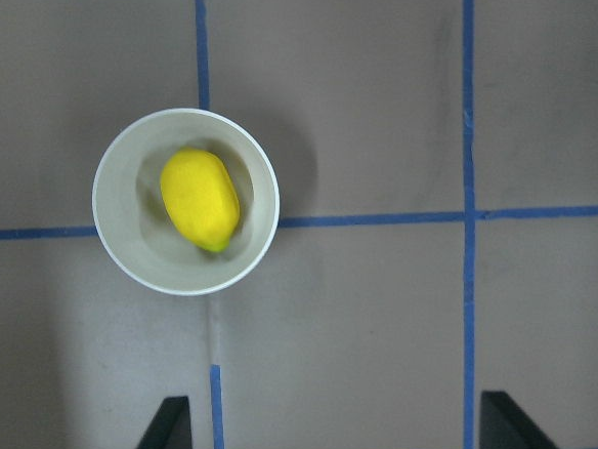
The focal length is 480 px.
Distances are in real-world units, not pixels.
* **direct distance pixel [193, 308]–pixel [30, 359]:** 170 millimeters
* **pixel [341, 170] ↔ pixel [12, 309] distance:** 346 millimeters
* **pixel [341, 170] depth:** 447 millimeters
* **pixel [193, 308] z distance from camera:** 459 millimeters
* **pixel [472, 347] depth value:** 457 millimeters
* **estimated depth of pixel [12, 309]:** 461 millimeters
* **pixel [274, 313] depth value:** 458 millimeters
